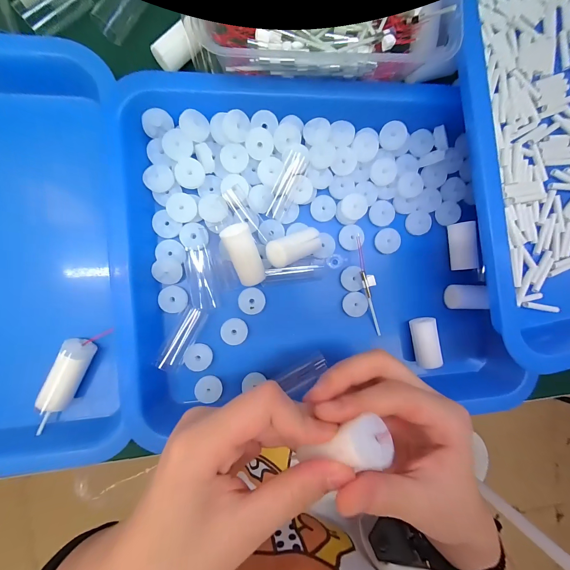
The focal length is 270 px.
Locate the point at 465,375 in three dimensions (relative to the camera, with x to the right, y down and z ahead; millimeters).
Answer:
(173, 87, 259)

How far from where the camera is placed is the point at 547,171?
21.5 cm

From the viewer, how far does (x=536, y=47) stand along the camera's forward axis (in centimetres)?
21.4

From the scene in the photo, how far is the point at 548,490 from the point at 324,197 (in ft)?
5.881

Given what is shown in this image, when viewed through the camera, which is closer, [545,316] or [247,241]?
[247,241]

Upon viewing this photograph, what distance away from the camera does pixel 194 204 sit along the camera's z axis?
20.0 cm

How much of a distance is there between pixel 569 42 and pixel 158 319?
0.401 metres

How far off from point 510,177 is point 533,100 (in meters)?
0.068

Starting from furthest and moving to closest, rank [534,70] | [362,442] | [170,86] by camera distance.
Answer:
[534,70] → [170,86] → [362,442]

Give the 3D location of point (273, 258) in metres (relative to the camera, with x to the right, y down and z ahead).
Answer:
(-0.008, -0.019, 0.188)

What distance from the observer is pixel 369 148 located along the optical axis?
0.707 ft

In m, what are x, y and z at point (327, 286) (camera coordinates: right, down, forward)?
(0.037, 0.001, 0.230)

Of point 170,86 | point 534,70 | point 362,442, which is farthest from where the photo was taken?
point 534,70

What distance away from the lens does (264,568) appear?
0.209m

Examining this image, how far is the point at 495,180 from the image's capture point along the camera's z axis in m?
0.182

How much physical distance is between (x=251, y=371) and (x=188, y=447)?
0.108 metres

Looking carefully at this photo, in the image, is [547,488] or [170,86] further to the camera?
[547,488]

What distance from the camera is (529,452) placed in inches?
49.07

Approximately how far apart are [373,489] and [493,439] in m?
1.703

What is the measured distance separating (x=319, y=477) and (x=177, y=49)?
285 mm

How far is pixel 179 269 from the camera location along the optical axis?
0.207 metres

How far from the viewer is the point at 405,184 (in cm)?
22.3

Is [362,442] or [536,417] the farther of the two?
[536,417]
